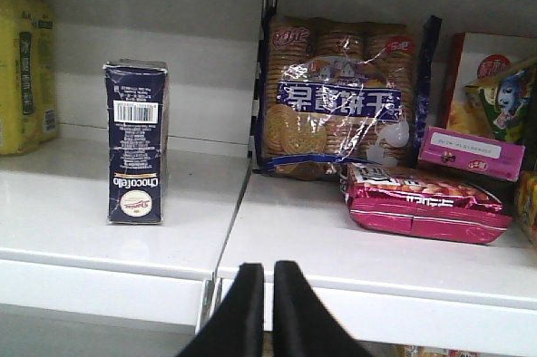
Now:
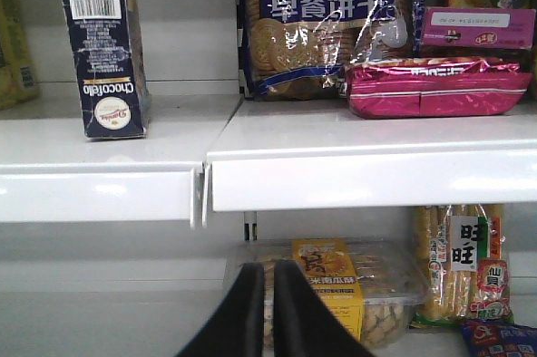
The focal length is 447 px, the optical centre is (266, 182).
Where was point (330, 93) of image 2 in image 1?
[332, 178]
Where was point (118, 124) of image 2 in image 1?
[139, 213]
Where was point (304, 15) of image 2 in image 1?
[317, 107]
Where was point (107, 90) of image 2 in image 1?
[135, 183]
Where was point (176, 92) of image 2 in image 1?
[188, 149]
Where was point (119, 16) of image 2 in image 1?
[155, 121]
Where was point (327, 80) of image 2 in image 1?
[330, 167]
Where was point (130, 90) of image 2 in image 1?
[154, 184]
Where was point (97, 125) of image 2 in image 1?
[120, 212]
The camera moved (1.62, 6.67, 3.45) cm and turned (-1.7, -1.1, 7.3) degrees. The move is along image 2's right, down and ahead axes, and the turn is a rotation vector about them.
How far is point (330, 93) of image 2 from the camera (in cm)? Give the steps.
Match in image 1: (332, 178)
Lens distortion: small
With the camera's turn undone = (332, 178) rotated by (1.7, 1.1, -7.3) degrees = (339, 156)
Disparity in y = 156 - 93 = 63 px
Pixels from centre = 156 - 182 = -26 px
Depth = (focal length * move down - pixels from centre * move ahead) / disparity = (447 * 6.67 - (-26) * 3.45) / 63 = (2981.49 - (-89.7)) / 63 = 3071.19 / 63 = 48.7 cm
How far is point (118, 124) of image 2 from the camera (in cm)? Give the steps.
Match in image 1: (139, 213)
Lens distortion: small
With the camera's turn undone = (139, 213) rotated by (1.7, 1.1, -7.3) degrees = (153, 215)
Disparity in y = 215 - 124 = 91 px
Pixels from centre = 215 - 182 = 33 px
Depth = (focal length * move down - pixels from centre * move ahead) / disparity = (447 * 6.67 - 33 * 3.45) / 91 = (2981.49 - 113.85) / 91 = 2867.64 / 91 = 31.5 cm
